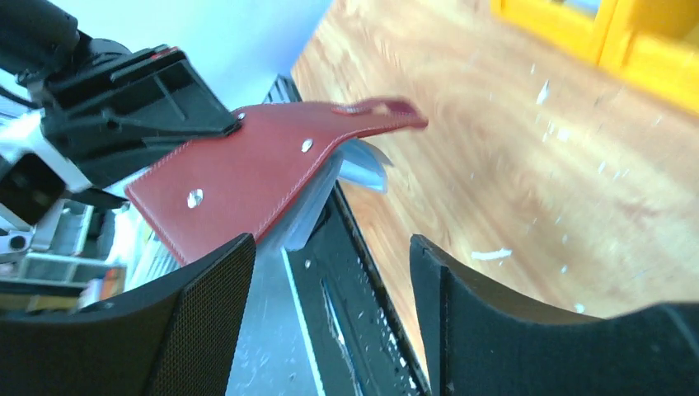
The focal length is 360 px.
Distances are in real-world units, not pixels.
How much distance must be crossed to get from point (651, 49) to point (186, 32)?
0.67 meters

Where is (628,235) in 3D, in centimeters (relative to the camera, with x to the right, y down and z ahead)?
(17.7, 2.5, 22.0)

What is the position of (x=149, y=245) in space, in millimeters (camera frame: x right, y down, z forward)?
(-453, 114, 813)

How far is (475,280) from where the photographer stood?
3.73 inches

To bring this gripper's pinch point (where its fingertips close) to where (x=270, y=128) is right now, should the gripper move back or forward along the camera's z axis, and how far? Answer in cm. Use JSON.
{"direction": "forward", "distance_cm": 5.2}

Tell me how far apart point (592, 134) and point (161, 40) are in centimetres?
67.9

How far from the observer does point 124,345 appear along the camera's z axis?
2.43 inches

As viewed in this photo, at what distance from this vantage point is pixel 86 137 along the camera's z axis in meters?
0.22

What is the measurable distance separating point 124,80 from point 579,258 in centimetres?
32.8

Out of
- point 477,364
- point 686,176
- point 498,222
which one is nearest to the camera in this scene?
point 477,364

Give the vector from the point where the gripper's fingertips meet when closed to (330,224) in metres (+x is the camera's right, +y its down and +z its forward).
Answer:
(-0.014, 0.018, 0.313)

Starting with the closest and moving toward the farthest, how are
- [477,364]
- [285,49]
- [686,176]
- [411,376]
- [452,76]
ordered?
[477,364] → [686,176] → [411,376] → [452,76] → [285,49]

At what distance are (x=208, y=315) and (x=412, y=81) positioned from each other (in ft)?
1.24

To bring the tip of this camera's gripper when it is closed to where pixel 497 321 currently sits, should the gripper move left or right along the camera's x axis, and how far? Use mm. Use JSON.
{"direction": "right", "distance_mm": 33}

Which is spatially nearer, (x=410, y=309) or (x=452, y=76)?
(x=410, y=309)

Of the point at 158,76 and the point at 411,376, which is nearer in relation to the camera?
the point at 158,76

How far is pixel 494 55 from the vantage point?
335 mm

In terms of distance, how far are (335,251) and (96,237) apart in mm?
4579

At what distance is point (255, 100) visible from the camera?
76.9cm

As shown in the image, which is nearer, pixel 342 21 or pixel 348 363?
pixel 348 363

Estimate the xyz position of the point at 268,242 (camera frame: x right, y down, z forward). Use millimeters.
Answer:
(-35, 21, 160)

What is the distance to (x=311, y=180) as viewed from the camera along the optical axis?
0.17m

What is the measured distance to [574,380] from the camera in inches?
1.88

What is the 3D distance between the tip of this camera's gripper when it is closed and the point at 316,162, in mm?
41

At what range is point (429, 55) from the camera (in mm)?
404

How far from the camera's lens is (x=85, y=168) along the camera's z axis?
23.9cm

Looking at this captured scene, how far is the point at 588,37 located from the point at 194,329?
27.6cm
